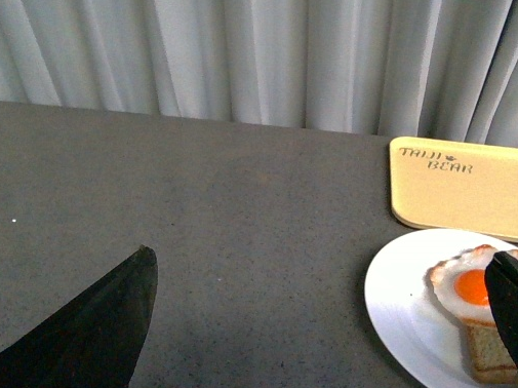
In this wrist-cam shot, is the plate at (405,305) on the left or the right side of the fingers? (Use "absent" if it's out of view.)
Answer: Relative to the gripper, the plate at (405,305) is on the right.
